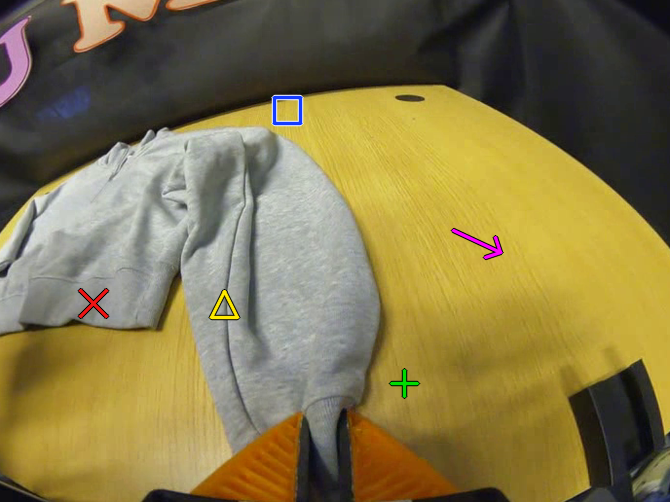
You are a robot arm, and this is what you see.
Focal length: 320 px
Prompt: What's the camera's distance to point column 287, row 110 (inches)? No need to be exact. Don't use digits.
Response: twenty-one inches

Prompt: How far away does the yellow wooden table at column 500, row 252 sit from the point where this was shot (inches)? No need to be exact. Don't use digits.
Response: nine inches

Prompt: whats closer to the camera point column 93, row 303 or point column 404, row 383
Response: point column 404, row 383

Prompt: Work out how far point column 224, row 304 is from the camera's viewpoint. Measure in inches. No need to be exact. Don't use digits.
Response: eight inches

